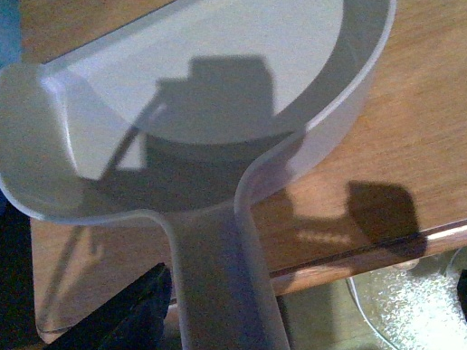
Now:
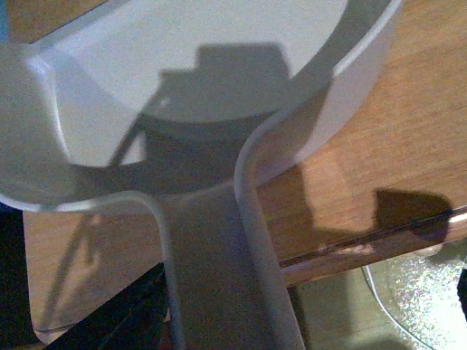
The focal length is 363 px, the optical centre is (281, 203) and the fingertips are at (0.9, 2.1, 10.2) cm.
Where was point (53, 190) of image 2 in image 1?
[63, 201]
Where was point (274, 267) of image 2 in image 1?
[266, 280]
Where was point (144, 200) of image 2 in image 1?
[156, 218]
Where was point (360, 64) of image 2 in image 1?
[343, 109]
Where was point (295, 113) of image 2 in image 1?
[287, 149]
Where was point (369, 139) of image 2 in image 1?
[350, 166]
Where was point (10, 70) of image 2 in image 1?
[24, 88]
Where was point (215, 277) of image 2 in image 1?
[216, 289]
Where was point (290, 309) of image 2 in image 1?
[278, 318]
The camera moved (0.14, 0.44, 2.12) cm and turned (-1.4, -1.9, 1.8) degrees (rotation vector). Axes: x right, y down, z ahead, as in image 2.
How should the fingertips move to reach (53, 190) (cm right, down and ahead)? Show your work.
Match in image 1: (63, 201)
Lens distortion: small
Corrected for the turn = (63, 201) rotated by (1.4, 1.9, -1.8) degrees = (79, 199)
Disparity in x = 79 − 53 = 26 px
Pixels from centre = 79 − 281 = -202 px
Depth = (focal length × move right − pixels from centre × move ahead) / disparity = (363 × 0.14 − (-202) × 2.12) / 26 = (50.82 − (-428.24)) / 26 = 479.06 / 26 = 18.4 cm
Right of the camera = (x − centre x) × depth / focal length = (53 − 281) × 18.4 / 363 = -11.6 cm
Down from the camera = (y − centre y) × depth / focal length = (190 − 203) × 18.4 / 363 = -0.7 cm
Offset = (right, down, depth) − fingertips = (-11.6, -0.7, 18.4) − (0.9, 2.1, 10.2) = (-12.5, -2.8, 8.2) cm
Is that point where the fingertips would close? no
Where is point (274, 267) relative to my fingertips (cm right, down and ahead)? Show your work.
Match in image 1: (266, 280)
Lens distortion: small
Corrected for the turn = (266, 280) rotated by (1.4, 1.9, -1.8) degrees = (280, 271)
Disparity in x = 280 − 274 = 6 px, too small to triangulate
Depth ≈ 9.1 cm
Right of the camera = (x − centre x) × depth / focal length = (274 − 281) × 9.1 / 363 = -0.2 cm
Down from the camera = (y − centre y) × depth / focal length = (267 − 203) × 9.1 / 363 = 1.6 cm
Offset = (right, down, depth) − fingertips = (-0.2, 1.6, 9.1) − (0.9, 2.1, 10.2) = (-1.1, -0.5, -1.1) cm
Is that point where the fingertips would close? yes
